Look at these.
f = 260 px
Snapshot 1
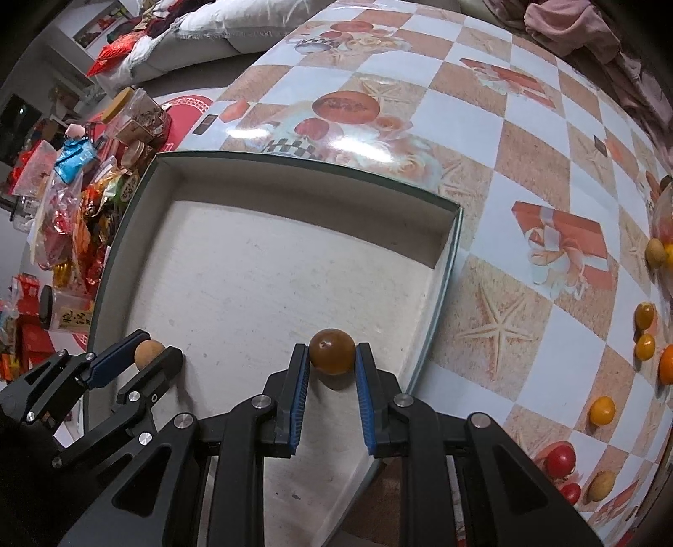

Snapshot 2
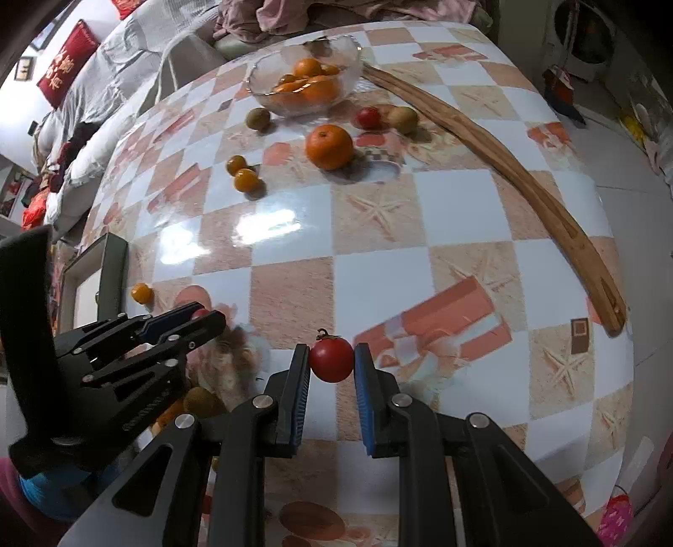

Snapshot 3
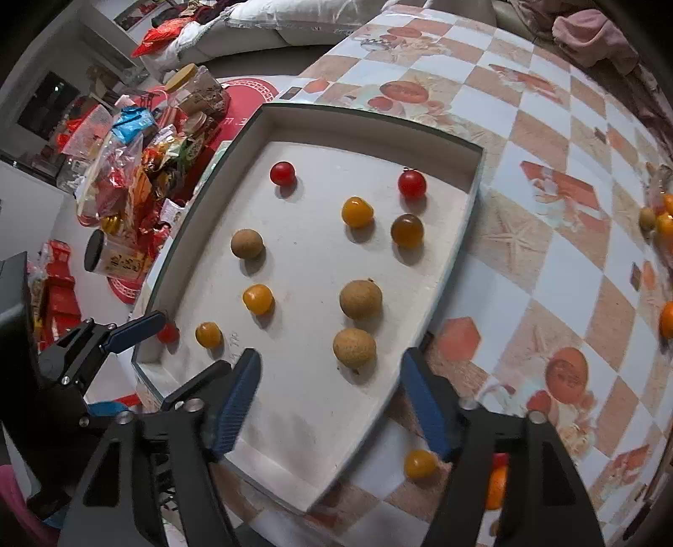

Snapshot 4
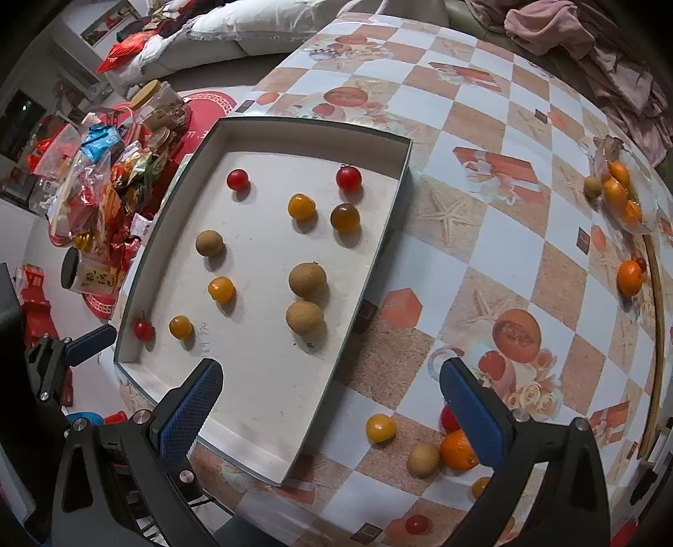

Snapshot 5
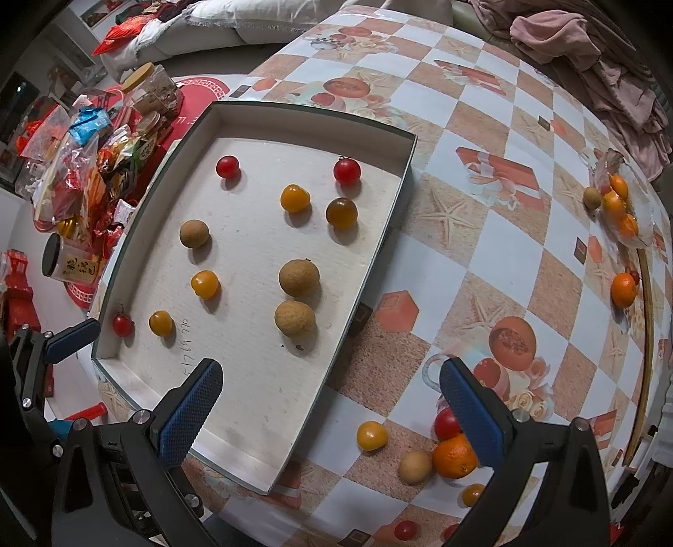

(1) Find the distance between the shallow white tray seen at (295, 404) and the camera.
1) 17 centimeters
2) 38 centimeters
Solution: 1)
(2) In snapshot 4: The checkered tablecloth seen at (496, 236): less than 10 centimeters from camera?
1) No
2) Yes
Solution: 1)
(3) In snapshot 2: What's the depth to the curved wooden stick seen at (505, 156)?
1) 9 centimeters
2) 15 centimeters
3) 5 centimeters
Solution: 2)
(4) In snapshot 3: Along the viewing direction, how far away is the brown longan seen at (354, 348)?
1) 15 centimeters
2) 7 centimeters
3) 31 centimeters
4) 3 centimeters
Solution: 1)
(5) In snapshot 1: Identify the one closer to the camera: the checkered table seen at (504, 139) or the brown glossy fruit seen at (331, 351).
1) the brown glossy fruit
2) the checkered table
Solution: 1)
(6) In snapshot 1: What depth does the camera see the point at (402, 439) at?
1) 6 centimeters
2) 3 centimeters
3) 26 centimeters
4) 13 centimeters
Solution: 1)
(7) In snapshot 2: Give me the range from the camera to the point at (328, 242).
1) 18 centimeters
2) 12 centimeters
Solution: 1)
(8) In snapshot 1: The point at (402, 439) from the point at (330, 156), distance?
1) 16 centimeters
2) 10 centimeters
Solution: 1)
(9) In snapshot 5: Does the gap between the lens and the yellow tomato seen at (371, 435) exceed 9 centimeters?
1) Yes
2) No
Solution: 1)
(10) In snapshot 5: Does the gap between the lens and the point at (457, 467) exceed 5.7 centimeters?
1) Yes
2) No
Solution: 1)
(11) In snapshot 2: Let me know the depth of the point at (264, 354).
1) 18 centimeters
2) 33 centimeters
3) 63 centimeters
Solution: 1)
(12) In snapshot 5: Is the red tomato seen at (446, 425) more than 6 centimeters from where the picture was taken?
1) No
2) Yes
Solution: 2)
